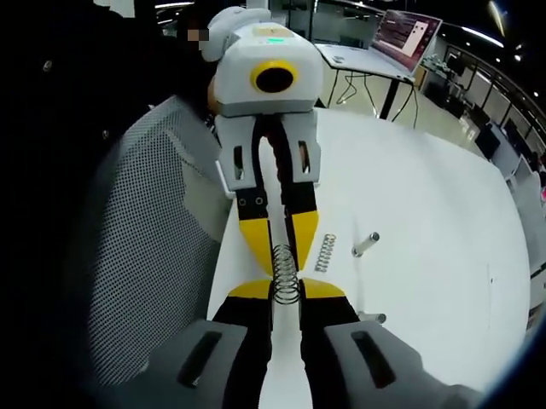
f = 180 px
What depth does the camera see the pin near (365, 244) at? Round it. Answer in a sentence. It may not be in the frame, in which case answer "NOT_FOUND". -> It's roughly 20 cm from the lens.
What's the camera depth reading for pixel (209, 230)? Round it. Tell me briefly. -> Close to 26 cm.
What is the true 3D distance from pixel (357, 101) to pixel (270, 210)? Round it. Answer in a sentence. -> I'd say 221 cm.
